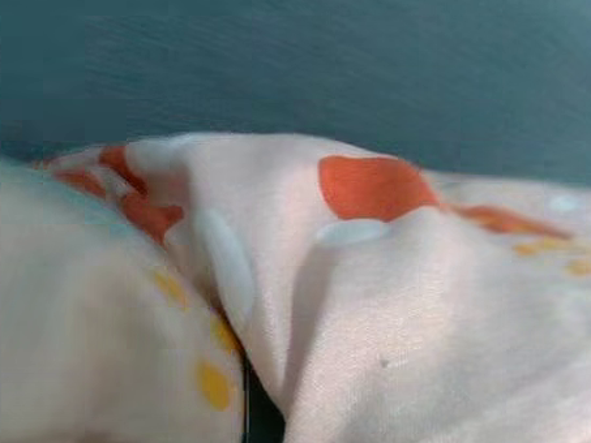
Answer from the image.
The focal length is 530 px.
The scene depth at pixel (439, 39) is 22.6 centimetres.
Relative to the camera, pixel (476, 25) is deeper than pixel (155, 218) by 13.8 centimetres.
Looking through the camera, pixel (208, 338) is about 7.4 centimetres away.
The direct distance between pixel (439, 39) and pixel (208, 338) works out to 19.1 centimetres.
Pixel (377, 33) lies at a distance from pixel (155, 218) of about 15.5 centimetres.
